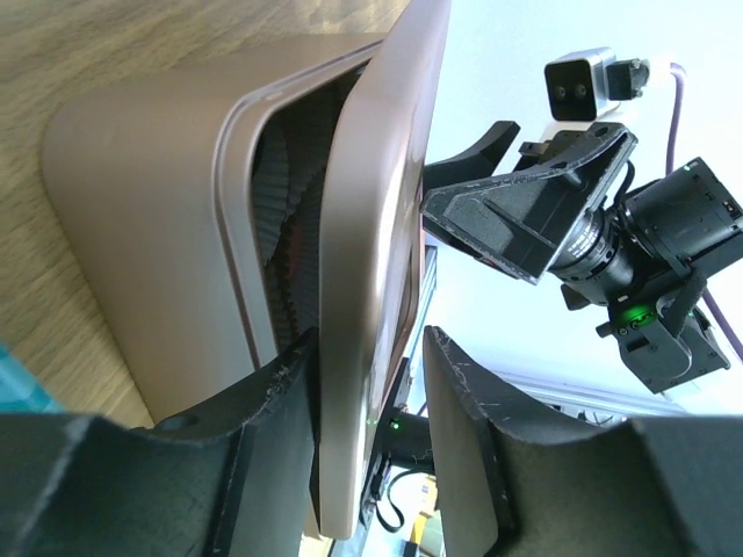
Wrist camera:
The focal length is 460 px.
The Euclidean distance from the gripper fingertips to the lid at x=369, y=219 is 6.6 centimetres.
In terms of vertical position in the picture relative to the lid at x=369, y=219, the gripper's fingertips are further down.
